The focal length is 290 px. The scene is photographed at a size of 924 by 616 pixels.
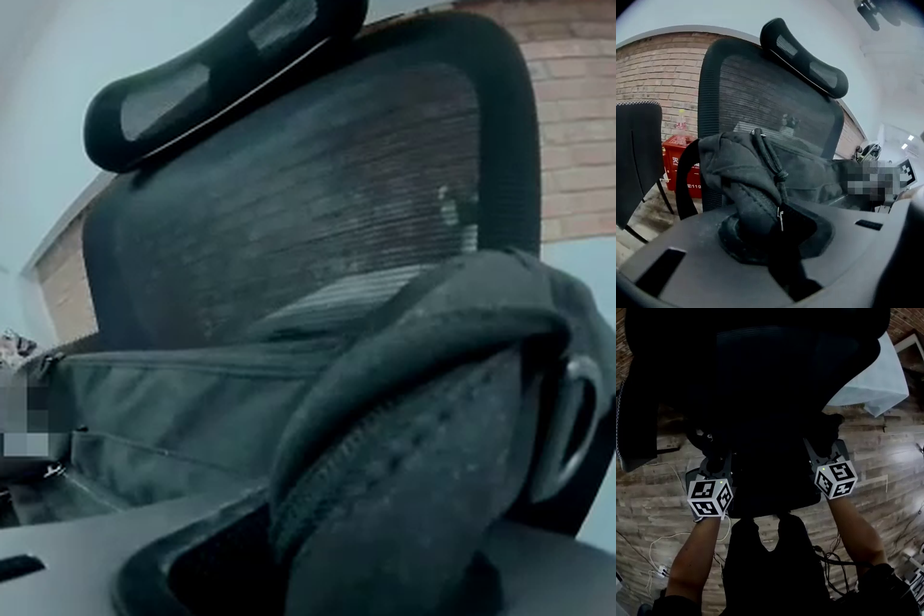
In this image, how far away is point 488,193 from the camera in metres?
0.156

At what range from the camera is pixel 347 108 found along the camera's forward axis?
0.643ft

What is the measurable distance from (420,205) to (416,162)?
0.094 feet

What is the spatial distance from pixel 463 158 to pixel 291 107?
142mm

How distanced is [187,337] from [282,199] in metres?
0.157

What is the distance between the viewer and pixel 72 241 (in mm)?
1418

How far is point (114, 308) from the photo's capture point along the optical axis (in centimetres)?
33.1

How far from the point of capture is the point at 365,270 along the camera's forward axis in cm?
19.4

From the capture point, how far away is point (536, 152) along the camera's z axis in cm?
14.4

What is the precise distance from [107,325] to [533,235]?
445 mm

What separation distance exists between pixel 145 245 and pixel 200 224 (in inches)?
3.48

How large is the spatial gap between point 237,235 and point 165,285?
0.103 metres

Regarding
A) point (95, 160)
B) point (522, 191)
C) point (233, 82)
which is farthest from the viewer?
point (95, 160)

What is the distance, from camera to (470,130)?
6.17 inches

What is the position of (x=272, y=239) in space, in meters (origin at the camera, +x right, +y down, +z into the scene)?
(-0.028, -0.054, 0.229)

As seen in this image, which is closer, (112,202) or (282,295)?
(282,295)

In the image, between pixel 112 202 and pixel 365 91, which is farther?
pixel 112 202

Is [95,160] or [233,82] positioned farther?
[95,160]

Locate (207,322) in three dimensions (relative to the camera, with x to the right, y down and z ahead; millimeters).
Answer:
(-93, 12, 262)

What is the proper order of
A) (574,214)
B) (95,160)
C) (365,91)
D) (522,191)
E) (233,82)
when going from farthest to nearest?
(574,214) > (95,160) > (233,82) > (365,91) > (522,191)

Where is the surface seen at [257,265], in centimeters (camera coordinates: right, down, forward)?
(-4.1, -3.6, 23.6)

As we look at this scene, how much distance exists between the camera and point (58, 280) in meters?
1.609

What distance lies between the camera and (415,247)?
178 millimetres
